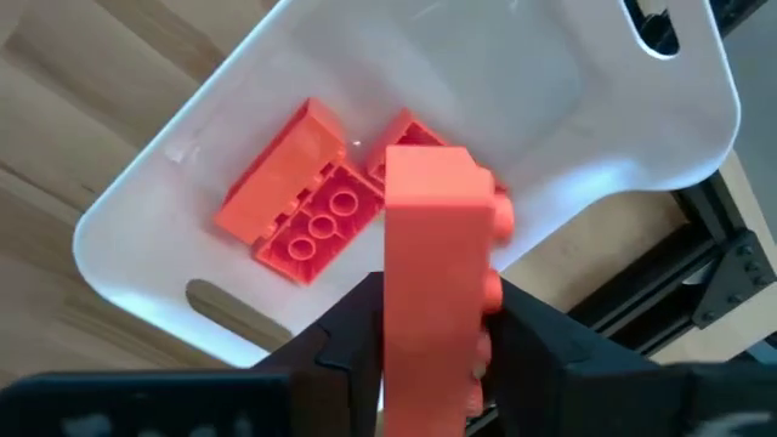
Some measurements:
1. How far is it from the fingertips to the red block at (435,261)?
I'd put it at 0.036 m.
